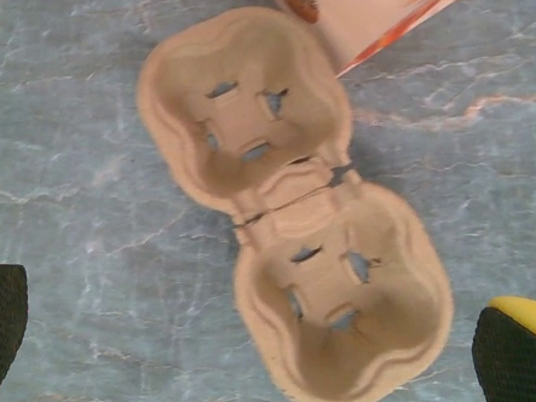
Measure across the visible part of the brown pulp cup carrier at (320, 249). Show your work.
Real span ≈ 21.4 cm
Endpoints: (207, 22), (391, 390)
Span in pixels = √((391 - 207)² + (390 - 22)²) = 411 px
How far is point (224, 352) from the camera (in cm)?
27.5
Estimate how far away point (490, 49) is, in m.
0.324
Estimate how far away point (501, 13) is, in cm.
33.0
